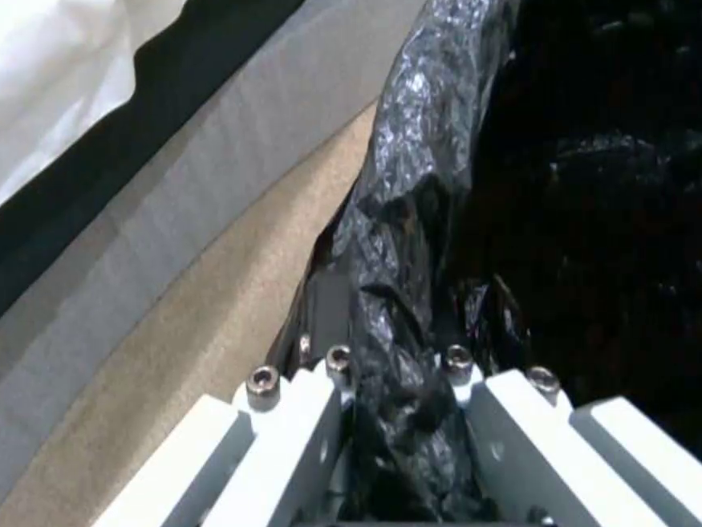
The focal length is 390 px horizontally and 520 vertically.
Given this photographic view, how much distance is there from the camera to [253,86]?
52.0 centimetres

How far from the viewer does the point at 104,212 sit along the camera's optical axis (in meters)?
0.413

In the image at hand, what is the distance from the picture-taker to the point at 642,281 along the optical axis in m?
0.241

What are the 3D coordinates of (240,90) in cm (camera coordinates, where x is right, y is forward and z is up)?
(-14.5, 50.4, 17.0)

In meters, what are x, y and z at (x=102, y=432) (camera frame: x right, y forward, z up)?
(-0.302, 0.459, -0.154)

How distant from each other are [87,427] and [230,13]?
1.346 ft

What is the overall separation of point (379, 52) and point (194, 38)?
0.372 m

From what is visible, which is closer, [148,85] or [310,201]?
[148,85]

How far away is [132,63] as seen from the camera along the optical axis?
1.036ft

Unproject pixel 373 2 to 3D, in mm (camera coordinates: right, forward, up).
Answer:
(36, 622, 313)

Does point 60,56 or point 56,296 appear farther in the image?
point 56,296

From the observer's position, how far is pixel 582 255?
0.796 feet

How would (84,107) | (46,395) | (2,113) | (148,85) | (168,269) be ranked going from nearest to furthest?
(2,113) → (84,107) → (148,85) → (46,395) → (168,269)

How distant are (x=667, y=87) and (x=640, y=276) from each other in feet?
0.276

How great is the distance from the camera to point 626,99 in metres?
0.209

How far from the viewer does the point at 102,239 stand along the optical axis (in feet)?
1.393

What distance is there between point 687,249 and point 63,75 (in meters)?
0.402

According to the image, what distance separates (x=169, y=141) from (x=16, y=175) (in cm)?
19.7

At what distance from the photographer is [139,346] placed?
51.0 centimetres

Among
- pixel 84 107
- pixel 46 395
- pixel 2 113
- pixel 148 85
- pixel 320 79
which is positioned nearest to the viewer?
pixel 2 113

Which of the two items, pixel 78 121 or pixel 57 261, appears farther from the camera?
pixel 57 261

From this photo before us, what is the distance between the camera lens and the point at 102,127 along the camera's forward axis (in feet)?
1.113

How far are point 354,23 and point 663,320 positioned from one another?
518 mm
